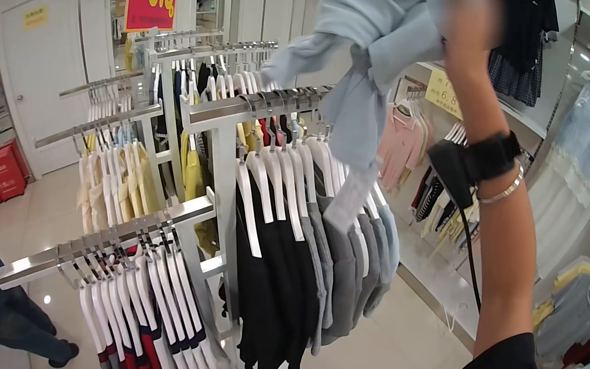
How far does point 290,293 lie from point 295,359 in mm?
138

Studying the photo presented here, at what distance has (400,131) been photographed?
162.4 centimetres

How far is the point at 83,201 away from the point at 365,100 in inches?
28.12

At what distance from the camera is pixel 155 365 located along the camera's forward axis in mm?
322

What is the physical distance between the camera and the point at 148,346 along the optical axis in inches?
13.08

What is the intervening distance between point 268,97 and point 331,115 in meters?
0.086

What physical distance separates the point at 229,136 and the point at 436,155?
9.66 inches

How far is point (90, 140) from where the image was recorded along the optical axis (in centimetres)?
61.5

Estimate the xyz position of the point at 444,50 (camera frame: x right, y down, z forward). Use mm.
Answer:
(149, -130, 208)

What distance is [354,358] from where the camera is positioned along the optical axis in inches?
56.25

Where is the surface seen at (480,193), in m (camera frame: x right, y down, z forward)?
(0.189, 0.008, 0.223)

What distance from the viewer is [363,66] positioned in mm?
267

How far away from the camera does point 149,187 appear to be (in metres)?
0.783

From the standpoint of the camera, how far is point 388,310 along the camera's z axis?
1.550 metres

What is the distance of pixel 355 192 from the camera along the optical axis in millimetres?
366

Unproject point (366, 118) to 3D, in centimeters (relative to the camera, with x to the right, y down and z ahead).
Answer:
(8.8, -7.9, 31.0)
